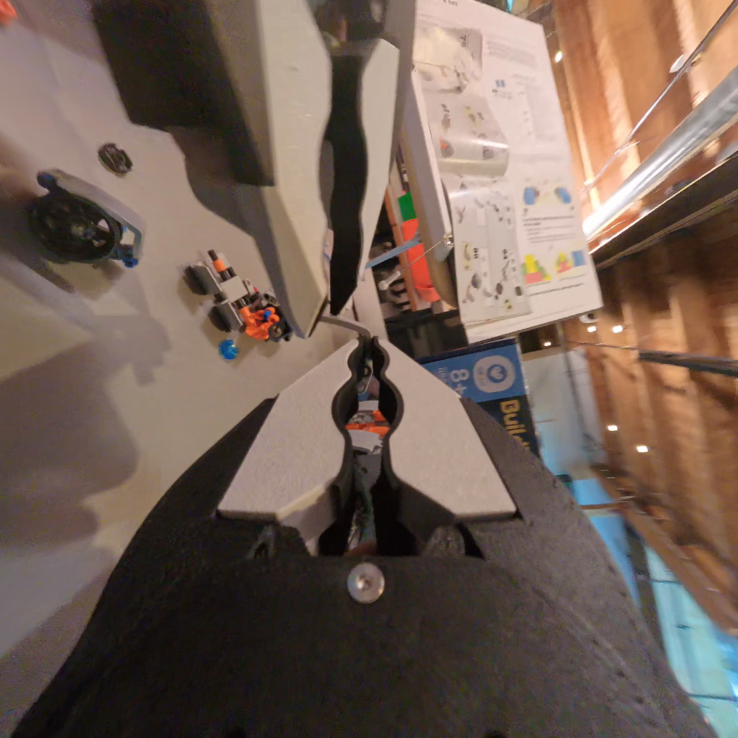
The distance from the camera to the small brick subassembly located at (239, 295) is 0.25 m.
In this image, the depth of the spot at pixel (733, 466) is roughly 3.63 m.
The distance from the camera to the spot at pixel (674, 610) is 5.00 m.
Depth-wise, of the spot at pixel (717, 127) and the spot at pixel (535, 572), the nearer is the spot at pixel (535, 572).
